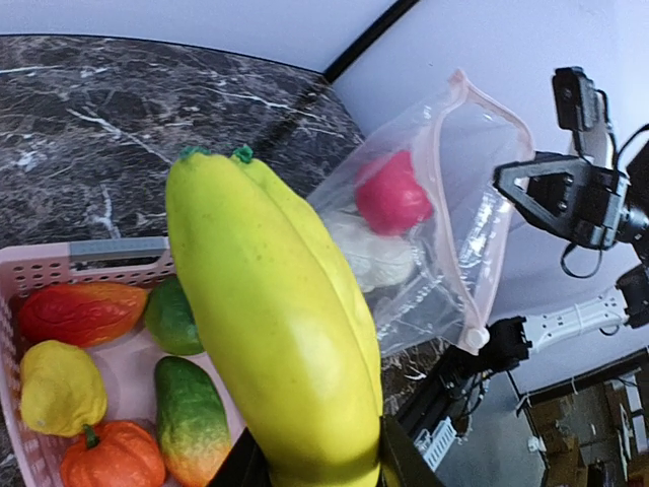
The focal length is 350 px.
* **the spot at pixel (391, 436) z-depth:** 7.6 centimeters
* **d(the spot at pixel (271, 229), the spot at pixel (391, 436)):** 5.8 centimeters
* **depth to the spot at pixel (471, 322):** 21.0 centimeters
